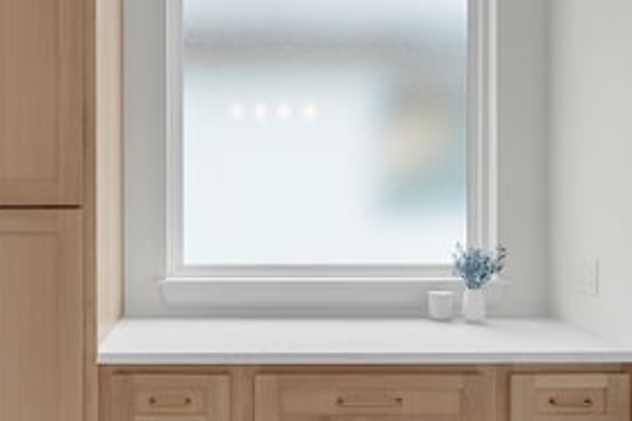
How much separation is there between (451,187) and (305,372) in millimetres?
1064

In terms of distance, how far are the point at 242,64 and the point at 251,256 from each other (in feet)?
2.16

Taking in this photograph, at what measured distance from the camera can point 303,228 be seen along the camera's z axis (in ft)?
10.6

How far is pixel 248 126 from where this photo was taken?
3209 mm

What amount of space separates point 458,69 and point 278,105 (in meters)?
0.63

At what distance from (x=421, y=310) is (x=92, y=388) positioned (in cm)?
124

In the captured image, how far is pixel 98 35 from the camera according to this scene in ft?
8.15

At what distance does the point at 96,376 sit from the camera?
240 centimetres

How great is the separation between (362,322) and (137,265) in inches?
30.3

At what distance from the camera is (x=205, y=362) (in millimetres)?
2434

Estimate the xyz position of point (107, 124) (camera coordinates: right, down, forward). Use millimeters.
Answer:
(-616, -256, 2714)

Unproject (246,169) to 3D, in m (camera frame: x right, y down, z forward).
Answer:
(-0.24, -0.14, 3.21)

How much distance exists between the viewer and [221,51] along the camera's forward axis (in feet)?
10.5

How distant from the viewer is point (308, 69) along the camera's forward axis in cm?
323

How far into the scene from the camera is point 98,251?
2.47 metres

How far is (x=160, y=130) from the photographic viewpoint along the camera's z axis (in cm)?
310

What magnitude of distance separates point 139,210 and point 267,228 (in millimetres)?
445

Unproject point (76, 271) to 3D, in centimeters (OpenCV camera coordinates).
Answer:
(-63, 16, 240)
